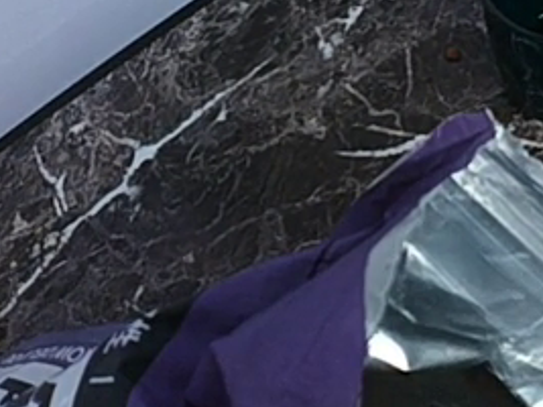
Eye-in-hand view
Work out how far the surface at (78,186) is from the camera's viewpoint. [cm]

Its depth is about 45.7 centimeters.

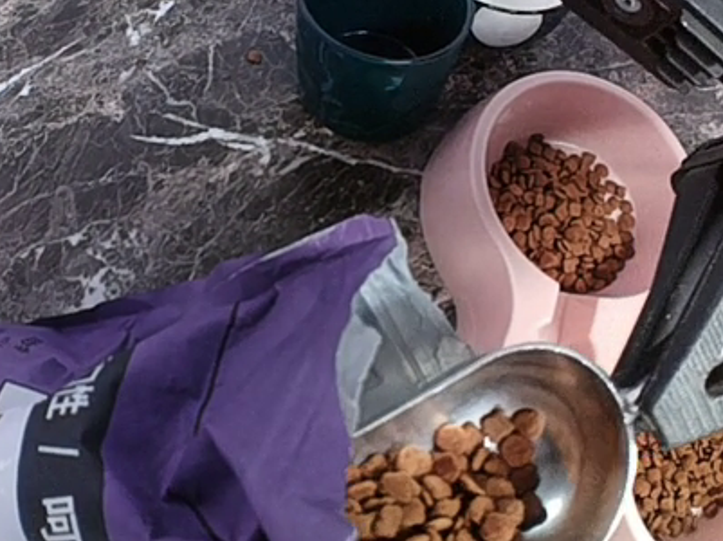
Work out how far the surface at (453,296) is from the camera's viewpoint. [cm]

Its depth is about 32.1 centimeters.

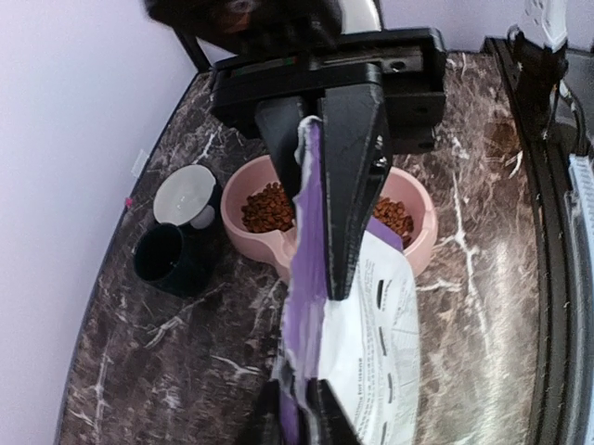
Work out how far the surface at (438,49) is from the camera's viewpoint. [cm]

Its depth is about 9.7 centimeters.

